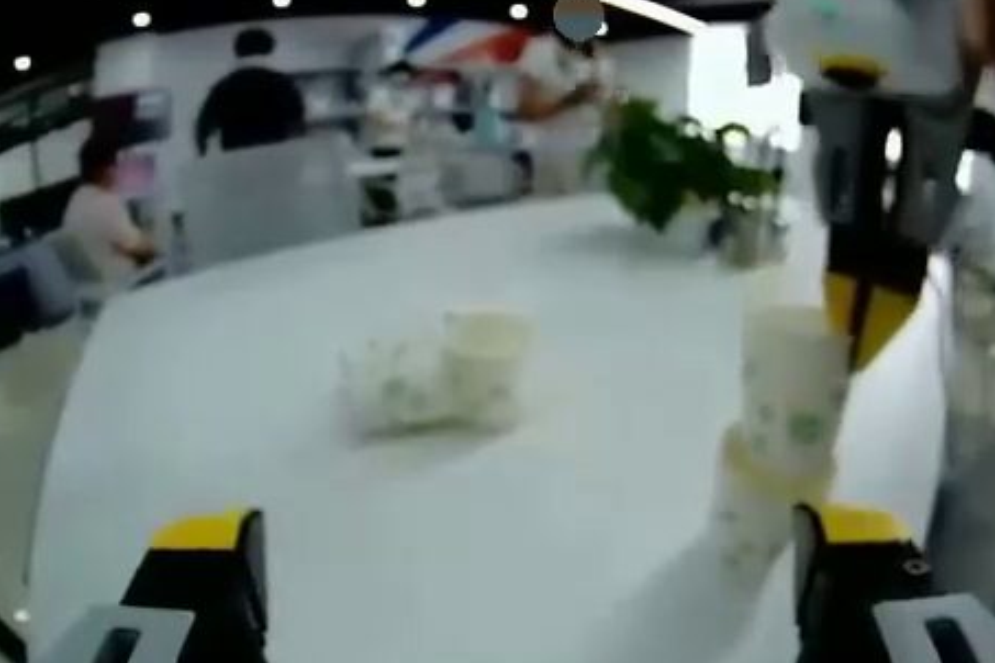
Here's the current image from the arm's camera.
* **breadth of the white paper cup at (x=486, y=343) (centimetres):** 6.1
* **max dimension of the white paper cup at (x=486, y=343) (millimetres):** 100
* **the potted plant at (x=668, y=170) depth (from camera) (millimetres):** 779
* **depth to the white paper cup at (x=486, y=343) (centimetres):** 39.3
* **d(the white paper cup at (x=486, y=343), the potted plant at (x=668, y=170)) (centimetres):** 56.2
